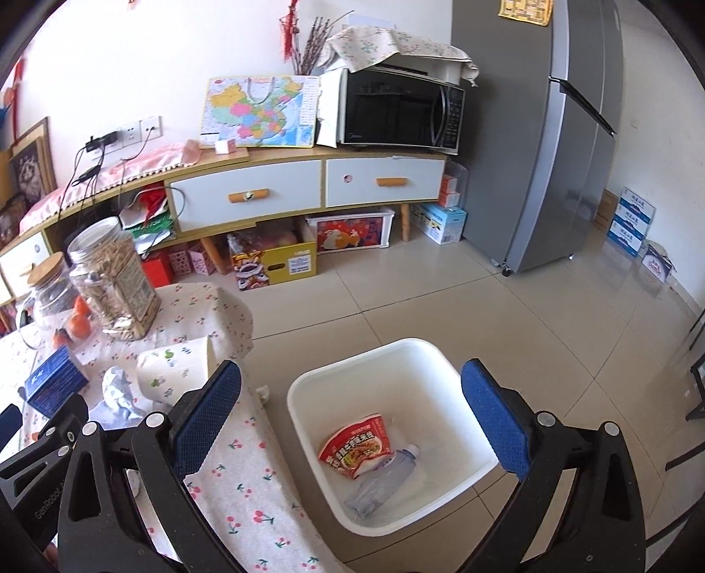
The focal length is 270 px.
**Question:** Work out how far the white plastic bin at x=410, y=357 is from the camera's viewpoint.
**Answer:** 39.8 centimeters

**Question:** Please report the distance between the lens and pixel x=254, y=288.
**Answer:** 86.8 centimeters

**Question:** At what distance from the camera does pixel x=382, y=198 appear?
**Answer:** 94.8 centimeters

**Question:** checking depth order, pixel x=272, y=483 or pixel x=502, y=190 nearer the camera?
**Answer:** Pixel x=272, y=483

